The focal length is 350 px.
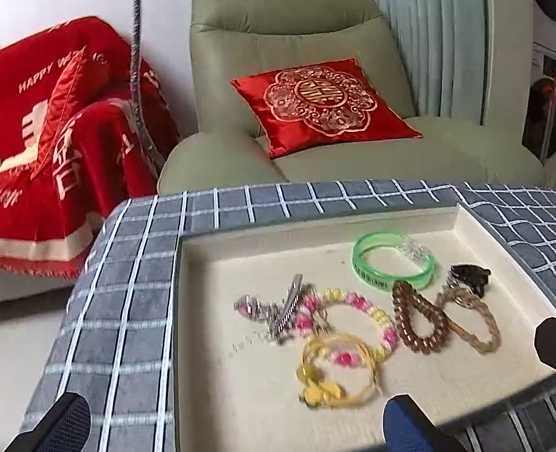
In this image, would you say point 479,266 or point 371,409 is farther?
point 479,266

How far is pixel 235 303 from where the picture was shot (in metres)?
0.253

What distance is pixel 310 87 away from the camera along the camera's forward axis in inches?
36.84

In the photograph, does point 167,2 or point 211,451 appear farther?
point 167,2

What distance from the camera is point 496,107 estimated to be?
3.546 ft

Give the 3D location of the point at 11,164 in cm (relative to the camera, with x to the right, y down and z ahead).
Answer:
(-100.5, -29.8, 106.1)

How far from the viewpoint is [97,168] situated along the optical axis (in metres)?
0.739

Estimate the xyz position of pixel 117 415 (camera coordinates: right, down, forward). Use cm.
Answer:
(-10.4, 12.1, 18.7)

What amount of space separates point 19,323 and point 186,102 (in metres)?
1.171

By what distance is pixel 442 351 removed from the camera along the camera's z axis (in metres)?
0.220

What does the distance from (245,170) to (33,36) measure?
1.263 metres

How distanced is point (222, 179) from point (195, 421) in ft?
1.670

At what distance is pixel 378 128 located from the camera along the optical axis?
881 mm

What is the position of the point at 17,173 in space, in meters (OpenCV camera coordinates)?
(-0.825, -0.217, 0.905)

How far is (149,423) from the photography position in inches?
7.22

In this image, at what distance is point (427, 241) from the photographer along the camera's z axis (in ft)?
1.107

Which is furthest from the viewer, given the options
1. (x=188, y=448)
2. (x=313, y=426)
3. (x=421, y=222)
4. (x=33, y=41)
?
(x=33, y=41)

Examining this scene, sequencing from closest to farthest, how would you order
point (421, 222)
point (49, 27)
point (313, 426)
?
point (313, 426) < point (421, 222) < point (49, 27)

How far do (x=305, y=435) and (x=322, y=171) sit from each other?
2.008 feet

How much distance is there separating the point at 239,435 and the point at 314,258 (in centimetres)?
17.7

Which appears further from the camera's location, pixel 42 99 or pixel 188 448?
pixel 42 99

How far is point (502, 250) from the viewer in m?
0.280

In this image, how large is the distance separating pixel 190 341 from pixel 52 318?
1.053 metres
